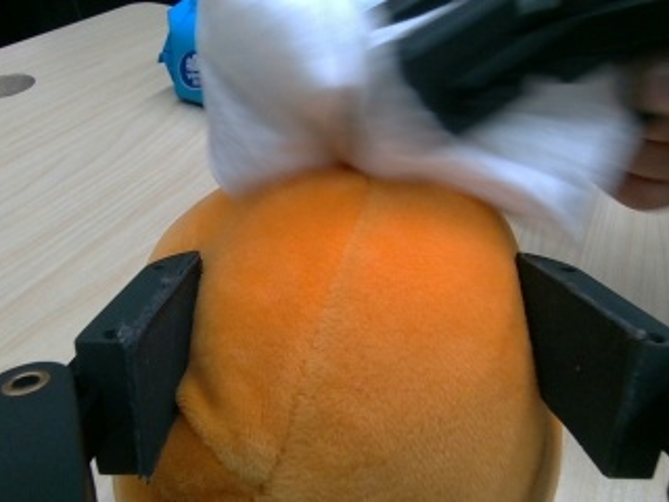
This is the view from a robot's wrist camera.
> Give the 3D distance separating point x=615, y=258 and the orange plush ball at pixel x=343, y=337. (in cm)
I'd say 23.3 cm.
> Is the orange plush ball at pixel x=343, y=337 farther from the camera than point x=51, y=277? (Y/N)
N
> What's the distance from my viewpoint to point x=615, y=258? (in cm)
Close to 25.0 cm.
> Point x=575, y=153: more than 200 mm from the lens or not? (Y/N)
N
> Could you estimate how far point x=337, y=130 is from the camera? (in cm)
8.8 cm, roughly.
